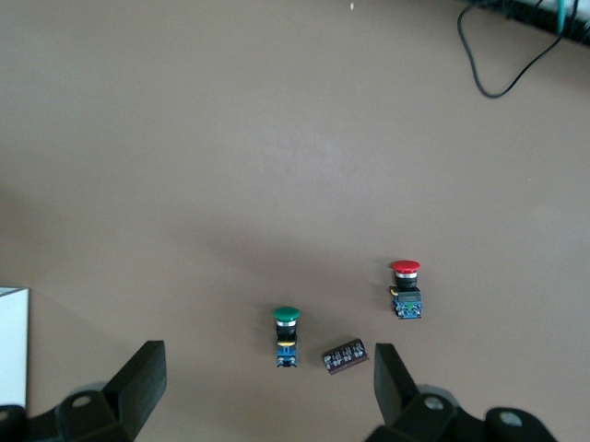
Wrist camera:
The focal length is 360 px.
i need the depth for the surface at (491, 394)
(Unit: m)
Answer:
0.532m or so.
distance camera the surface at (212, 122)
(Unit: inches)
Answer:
Roughly 20.3in.
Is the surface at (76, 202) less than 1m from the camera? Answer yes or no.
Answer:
Yes.
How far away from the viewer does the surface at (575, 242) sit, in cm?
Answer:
It's roughly 51.3cm from the lens.
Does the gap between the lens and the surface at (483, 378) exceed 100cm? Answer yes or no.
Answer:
No.
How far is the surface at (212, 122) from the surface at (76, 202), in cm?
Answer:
Looks like 23.6cm.
